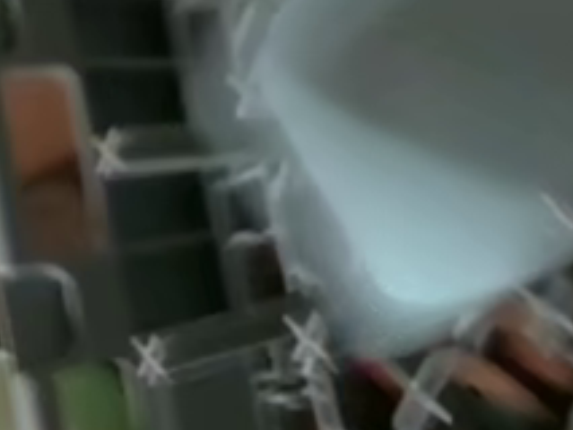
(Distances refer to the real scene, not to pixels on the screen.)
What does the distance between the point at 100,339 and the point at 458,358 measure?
4.15 inches

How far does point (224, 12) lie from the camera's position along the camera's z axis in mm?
305

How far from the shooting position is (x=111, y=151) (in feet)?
0.72

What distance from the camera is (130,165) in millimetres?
225

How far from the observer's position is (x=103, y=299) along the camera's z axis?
27.1 centimetres

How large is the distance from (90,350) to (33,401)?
0.02 m

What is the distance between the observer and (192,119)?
12.19 inches

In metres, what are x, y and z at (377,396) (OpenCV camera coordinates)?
(0.028, 0.057, 0.287)

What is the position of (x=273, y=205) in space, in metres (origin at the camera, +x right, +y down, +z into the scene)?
(-0.005, -0.003, 0.291)

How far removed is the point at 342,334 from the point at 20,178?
0.364ft

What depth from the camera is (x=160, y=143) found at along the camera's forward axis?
0.23m

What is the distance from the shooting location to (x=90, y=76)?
0.28 meters

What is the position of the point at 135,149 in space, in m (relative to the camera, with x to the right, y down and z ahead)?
(-0.040, -0.017, 0.226)

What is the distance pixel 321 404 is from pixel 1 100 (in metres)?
0.14

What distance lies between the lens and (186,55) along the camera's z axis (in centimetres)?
31.0

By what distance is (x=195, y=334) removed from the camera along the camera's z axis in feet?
0.74
